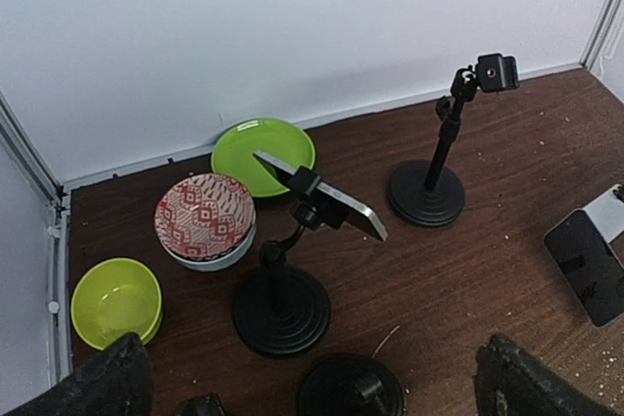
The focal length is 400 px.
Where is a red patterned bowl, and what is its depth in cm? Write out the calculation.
Pixel: (203, 219)
Opposite edges: (156, 233), (252, 201)
Size in pixels = sqrt((252 - 156)^2 + (233 - 201)^2) = 101 px
True size ≈ 11.9 cm
Distance from the camera = focal length * true size / size in pixels = 400 * 11.9 / 101 = 47.1 cm
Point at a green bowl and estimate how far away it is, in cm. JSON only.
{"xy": [115, 303], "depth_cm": 41.7}
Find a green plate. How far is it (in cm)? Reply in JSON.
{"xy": [280, 139], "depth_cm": 60.5}
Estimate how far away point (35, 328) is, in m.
0.409
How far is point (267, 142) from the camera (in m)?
0.604
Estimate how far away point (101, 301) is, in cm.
41.2
